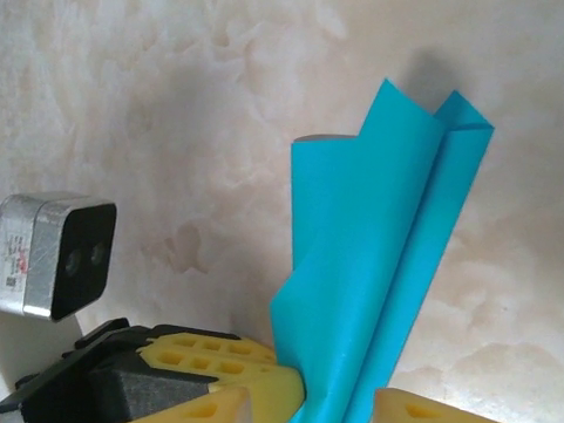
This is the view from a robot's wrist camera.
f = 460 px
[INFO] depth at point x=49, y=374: 160 millimetres
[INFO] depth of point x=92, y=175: 355 millimetres
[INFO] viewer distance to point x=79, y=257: 172 millimetres
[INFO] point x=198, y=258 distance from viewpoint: 244 millimetres
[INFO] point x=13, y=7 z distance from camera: 485 millimetres
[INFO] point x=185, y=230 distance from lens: 252 millimetres
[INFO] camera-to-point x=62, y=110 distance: 394 millimetres
